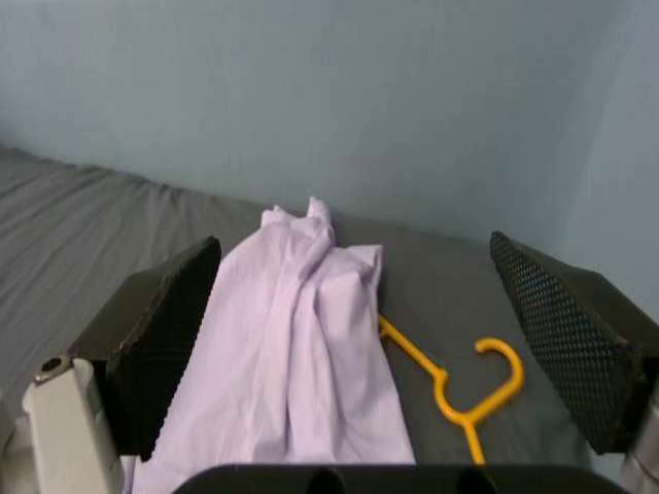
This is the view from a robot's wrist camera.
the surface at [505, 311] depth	0.487 m
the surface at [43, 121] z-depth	1.033 m
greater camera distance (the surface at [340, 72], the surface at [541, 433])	the surface at [340, 72]
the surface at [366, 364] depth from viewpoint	0.355 m
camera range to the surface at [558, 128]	0.486 m
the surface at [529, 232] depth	0.578 m
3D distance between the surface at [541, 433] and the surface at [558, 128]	0.328 m
